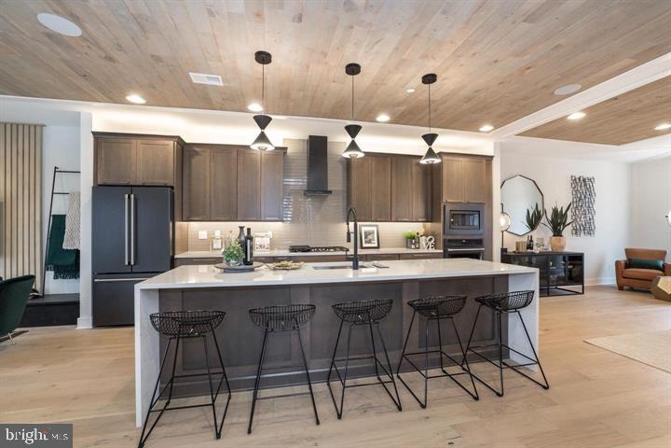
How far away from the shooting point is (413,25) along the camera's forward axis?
242 centimetres

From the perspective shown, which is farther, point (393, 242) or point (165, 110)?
point (393, 242)

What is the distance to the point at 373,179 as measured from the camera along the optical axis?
5184 millimetres

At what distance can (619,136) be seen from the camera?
538 cm

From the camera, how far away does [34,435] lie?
6.79ft

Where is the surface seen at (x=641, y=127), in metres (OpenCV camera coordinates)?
(4.78, -1.51, 4.86)

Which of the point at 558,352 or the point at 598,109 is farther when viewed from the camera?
the point at 598,109

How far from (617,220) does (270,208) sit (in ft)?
26.0

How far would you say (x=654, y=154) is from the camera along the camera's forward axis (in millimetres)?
6566

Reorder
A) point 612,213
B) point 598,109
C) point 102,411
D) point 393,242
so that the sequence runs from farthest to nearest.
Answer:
point 612,213
point 393,242
point 598,109
point 102,411

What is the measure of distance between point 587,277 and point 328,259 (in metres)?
6.27

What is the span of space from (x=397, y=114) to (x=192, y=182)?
3137 mm

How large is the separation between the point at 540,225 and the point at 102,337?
308 inches

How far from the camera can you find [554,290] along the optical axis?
6.28 m

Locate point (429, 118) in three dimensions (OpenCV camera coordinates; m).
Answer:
(1.35, -1.52, 4.48)

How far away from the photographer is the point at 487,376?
9.12 feet

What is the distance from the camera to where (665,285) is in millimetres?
5500

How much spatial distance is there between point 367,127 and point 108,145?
361 centimetres

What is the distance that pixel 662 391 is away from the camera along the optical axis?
2.56 meters

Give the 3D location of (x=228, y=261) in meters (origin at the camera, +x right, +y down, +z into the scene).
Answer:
(-0.94, 0.33, 2.74)

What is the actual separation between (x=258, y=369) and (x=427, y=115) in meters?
3.81

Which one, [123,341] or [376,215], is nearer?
[123,341]

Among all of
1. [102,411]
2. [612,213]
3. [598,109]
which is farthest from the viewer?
[612,213]
